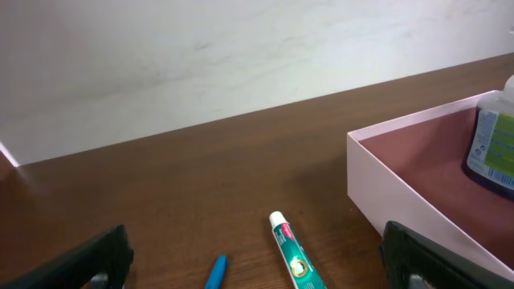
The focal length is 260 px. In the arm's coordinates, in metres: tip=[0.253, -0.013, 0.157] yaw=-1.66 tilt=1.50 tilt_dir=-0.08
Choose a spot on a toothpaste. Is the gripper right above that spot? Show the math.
Toothpaste: pixel (283, 234)
Spot straight below the gripper: below the image
Gap right in the image: about 0.000 m
Gap up in the image: about 0.126 m
Image right, in the arm's axes = (cos(yaw), sin(yaw)) = (cos(-1.66), sin(-1.66)) = (-0.089, -0.996)
Image up, in the arm's axes = (-sin(yaw), cos(yaw)) = (0.996, -0.089)
Move = gap right * image right + gap up * image up = 0.000 * (-0.089, -0.996) + 0.126 * (0.996, -0.089) = (0.125, -0.011) m
New position = tip + move = (0.253, -0.013) + (0.125, -0.011) = (0.378, -0.024) m
Distance to move = sqrt(0.125^2 + (-0.011)^2) = 0.125 m
Lined up (within 0.02 m)? 0.125 >= 0.02, so no
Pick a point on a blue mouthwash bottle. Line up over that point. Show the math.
Blue mouthwash bottle: pixel (487, 164)
Spot straight below the gripper: below the image
Gap right in the image: about 0.233 m
Gap up in the image: about 0.171 m
Image right, in the arm's axes = (cos(yaw), sin(yaw)) = (cos(-1.66), sin(-1.66)) = (-0.089, -0.996)
Image up, in the arm's axes = (-sin(yaw), cos(yaw)) = (0.996, -0.089)
Move = gap right * image right + gap up * image up = 0.233 * (-0.089, -0.996) + 0.171 * (0.996, -0.089) = (0.150, -0.247) m
New position = tip + move = (0.253, -0.013) + (0.150, -0.247) = (0.403, -0.260) m
Distance to move = sqrt(0.150^2 + (-0.247)^2) = 0.289 m
Already lined up (within 0.02 m)? 0.289 >= 0.02, so no
